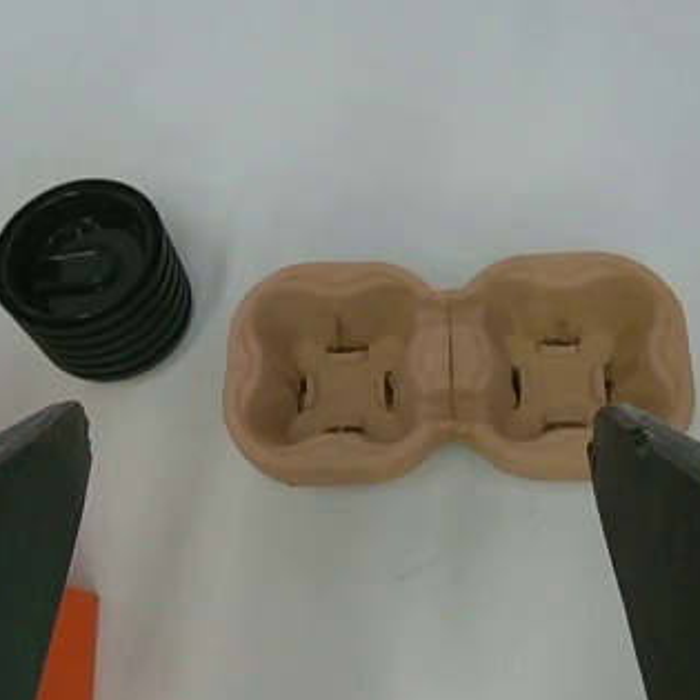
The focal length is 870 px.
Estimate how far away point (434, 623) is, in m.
0.41
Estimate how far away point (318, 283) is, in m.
0.43
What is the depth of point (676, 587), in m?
0.11
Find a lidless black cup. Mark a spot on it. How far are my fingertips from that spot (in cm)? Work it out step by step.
Where the fingertips would meet: at (336, 422), depth ≈ 14.9 cm
Lidless black cup: at (90, 274), depth ≈ 44.6 cm
Ahead = object depth - fingertip depth = 44.6 - 14.9 = 29.7 cm
Right of the fingertips ≈ -12.9 cm
Down from the fingertips ≈ -4.2 cm
Straight-line distance = √(ahead² + right² + down²) = √(29.7² + (-12.9)² + (-4.2)²) = 32.7 cm
